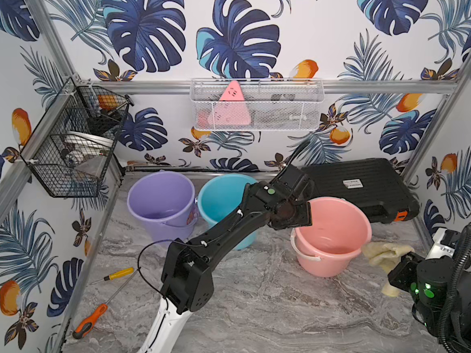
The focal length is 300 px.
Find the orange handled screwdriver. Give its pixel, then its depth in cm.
(85, 328), 83.6 cm
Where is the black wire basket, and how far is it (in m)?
(69, 153), 0.853 m
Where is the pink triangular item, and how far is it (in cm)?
(231, 108), 93.7 cm
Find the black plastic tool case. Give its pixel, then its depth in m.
(393, 183), 1.115 m
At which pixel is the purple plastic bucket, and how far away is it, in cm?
(165, 202), 94.0 cm
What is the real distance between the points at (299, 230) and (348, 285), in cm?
26.2
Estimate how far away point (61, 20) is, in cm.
81.5
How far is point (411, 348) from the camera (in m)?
0.830
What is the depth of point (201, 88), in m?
0.936
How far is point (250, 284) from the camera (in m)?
0.944
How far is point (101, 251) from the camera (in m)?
1.021
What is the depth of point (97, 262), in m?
0.996
